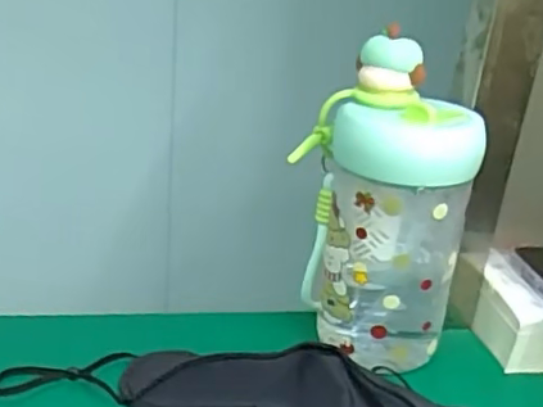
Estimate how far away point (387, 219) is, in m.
0.409
